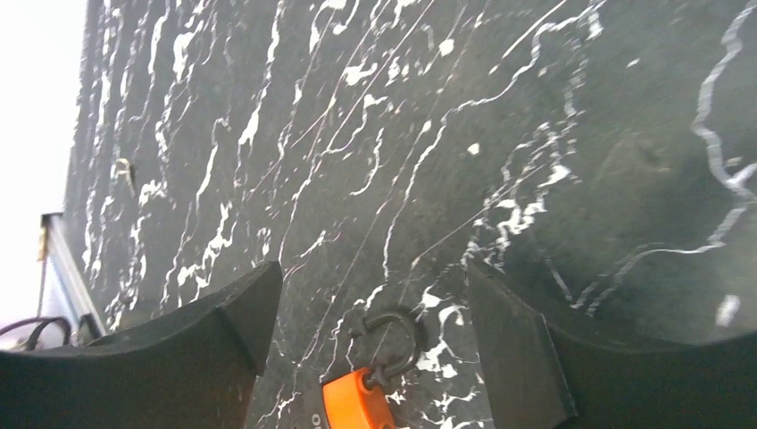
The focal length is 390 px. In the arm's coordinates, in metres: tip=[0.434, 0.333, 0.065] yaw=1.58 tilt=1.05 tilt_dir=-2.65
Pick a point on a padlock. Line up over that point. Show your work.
Padlock: pixel (343, 406)
Where the gripper would land: (433, 258)
Gap right in the picture ≈ -0.043 m
Gap up in the picture ≈ -0.077 m
Picture right, in the arm's axes = (cos(yaw), sin(yaw)) = (cos(1.58), sin(1.58)) = (-0.009, 1.000)
Picture up, in the arm's axes = (-sin(yaw), cos(yaw)) = (-1.000, -0.009)
Move = gap right × picture right + gap up × picture up = -0.043 × (-0.009, 1.000) + (-0.077) × (-1.000, -0.009) = (0.077, -0.042) m
Goal = tip + move = (0.434, 0.333) + (0.077, -0.042) = (0.511, 0.291) m
Distance to move = √(0.077² + (-0.042)²) = 0.088 m
Lined up before moving (within 0.02 m)? 0.088 ≥ 0.02, so no
